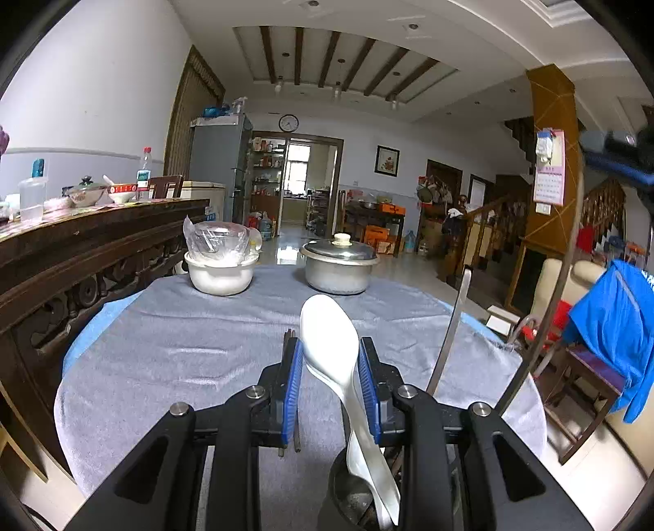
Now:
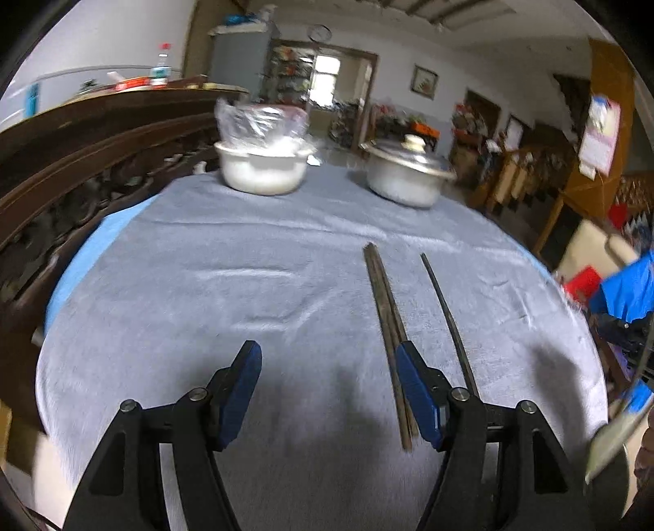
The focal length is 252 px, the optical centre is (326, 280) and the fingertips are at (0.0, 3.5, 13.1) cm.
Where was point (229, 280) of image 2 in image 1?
[187, 355]
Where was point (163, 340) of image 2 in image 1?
[143, 385]
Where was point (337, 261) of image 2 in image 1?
[261, 344]
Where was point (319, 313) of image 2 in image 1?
[240, 375]
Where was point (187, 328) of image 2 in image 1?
[159, 380]
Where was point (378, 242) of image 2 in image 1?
[298, 328]
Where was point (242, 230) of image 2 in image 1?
[199, 323]
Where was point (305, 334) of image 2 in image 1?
[228, 387]
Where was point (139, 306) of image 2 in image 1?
[129, 365]
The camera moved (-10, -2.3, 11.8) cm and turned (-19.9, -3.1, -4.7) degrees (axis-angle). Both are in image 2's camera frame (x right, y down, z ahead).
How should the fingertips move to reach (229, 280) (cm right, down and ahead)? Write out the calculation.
Same point in image 1: (187, 355)
Lens distortion: too large to triangulate
Depth by eye ≈ 23.6 cm
Right of the camera ≈ -9.6 cm
Down from the camera ≈ 0.1 cm
Offset = (right, down, depth) - fingertips = (-9.6, 0.1, 23.6) - (0.0, 3.5, 13.1) = (-9.6, -3.4, 10.5) cm
Between the fingers? no
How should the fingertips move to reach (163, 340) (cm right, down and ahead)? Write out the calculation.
Same point in image 1: (143, 385)
Lens distortion: too large to triangulate
Depth by eye ≈ 16.7 cm
Right of the camera ≈ -13.2 cm
Down from the camera ≈ 4.9 cm
Offset = (right, down, depth) - fingertips = (-13.2, 4.9, 16.7) - (0.0, 3.5, 13.1) = (-13.2, 1.4, 3.6) cm
Between the fingers? no
